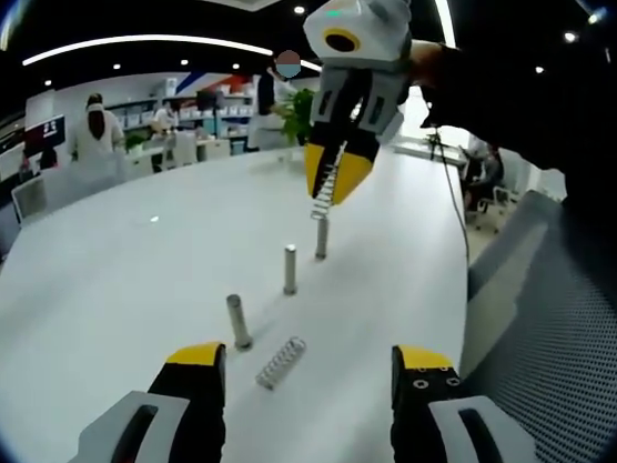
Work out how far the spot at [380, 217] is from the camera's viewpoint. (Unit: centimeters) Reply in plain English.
The distance from the camera to the spot at [380, 217] is 48.2cm.
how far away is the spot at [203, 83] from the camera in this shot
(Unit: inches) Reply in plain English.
The camera sees the spot at [203, 83] at a depth of 147.1in.
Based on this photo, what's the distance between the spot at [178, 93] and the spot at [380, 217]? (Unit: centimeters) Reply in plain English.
The direct distance between the spot at [178, 93] and the spot at [380, 217] works out to 482.4cm.
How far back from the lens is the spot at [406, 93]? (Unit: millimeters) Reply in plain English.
Relative to the camera, the spot at [406, 93] sits at a depth of 162mm.
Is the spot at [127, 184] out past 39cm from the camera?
yes
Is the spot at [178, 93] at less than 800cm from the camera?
yes
